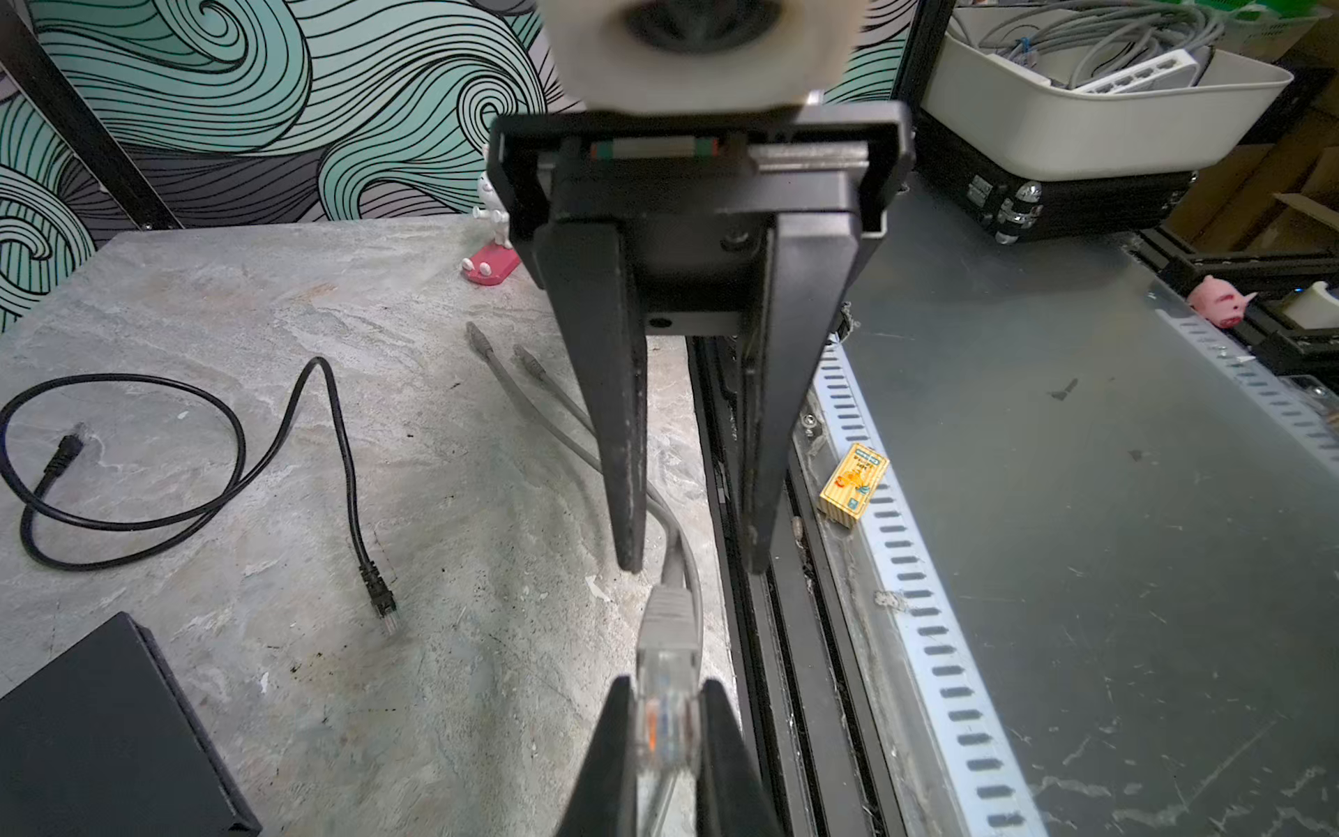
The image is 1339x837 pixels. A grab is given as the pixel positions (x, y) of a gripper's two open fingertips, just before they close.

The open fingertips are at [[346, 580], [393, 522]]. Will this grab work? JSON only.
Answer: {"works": true}

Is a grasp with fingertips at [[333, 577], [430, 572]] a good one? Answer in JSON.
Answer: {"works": true}

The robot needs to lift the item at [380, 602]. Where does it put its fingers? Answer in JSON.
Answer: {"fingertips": [[347, 550], [387, 529]]}

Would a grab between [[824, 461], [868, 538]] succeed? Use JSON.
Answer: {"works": true}

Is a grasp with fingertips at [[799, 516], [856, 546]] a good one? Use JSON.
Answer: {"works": false, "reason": "slips"}

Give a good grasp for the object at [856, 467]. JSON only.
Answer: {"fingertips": [[818, 472], [882, 508]]}

